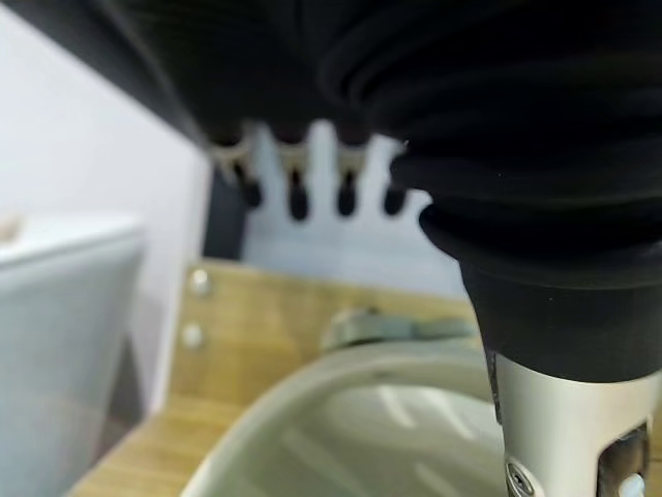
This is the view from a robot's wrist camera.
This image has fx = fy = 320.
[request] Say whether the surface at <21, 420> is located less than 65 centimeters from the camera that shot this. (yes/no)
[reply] Yes
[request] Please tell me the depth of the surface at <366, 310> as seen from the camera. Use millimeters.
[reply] Approximately 225 millimeters
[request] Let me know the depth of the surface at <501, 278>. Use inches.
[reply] Approximately 2.5 inches
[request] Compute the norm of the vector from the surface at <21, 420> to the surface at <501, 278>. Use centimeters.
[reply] Approximately 51.8 centimeters
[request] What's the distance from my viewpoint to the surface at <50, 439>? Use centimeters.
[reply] Approximately 40.7 centimeters
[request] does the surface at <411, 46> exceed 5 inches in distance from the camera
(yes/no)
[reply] No
